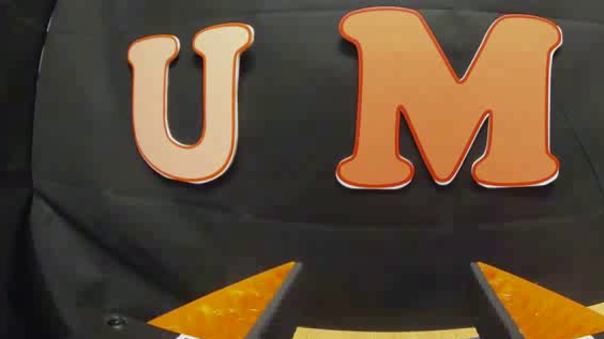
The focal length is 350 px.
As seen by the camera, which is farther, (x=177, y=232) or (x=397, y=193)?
(x=177, y=232)

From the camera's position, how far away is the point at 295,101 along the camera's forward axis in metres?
0.579

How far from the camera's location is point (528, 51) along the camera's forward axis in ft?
1.441

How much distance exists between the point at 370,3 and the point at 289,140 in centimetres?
30.6

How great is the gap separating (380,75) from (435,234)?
334 millimetres

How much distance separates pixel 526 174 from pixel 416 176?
19.3cm

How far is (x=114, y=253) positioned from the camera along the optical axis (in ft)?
2.482

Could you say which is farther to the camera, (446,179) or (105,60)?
(105,60)

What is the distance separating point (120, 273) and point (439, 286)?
0.763 meters

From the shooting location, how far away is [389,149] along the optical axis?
1.788 feet

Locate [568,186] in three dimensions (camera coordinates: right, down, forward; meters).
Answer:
(0.458, 0.053, 0.470)

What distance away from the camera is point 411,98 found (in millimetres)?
515

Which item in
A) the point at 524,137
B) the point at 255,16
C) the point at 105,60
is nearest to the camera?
the point at 524,137

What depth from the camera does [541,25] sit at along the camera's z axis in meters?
0.422

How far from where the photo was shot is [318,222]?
2.025ft

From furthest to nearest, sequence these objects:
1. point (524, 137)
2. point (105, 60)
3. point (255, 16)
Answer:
point (105, 60)
point (255, 16)
point (524, 137)

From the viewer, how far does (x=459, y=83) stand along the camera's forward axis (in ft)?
1.598

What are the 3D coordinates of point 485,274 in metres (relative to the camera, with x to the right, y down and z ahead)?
(0.076, 0.055, 0.128)

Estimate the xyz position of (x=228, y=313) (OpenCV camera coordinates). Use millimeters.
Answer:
(-29, 59, 112)

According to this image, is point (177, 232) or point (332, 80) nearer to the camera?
point (332, 80)

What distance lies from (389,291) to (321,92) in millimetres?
451

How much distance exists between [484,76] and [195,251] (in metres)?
0.689

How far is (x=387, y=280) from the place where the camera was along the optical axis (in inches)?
24.57
